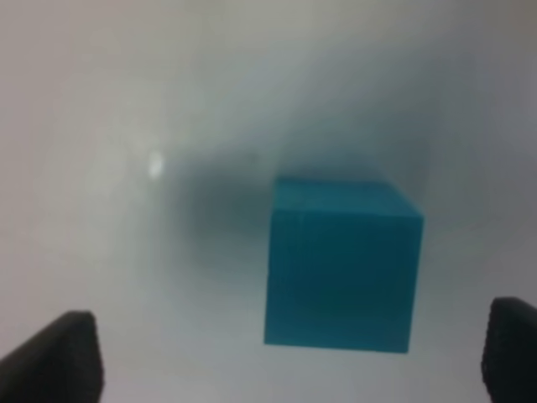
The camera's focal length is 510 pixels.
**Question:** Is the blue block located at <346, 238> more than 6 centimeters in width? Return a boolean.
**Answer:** False

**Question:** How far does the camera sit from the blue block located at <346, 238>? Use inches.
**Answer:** Roughly 5 inches from the viewpoint.

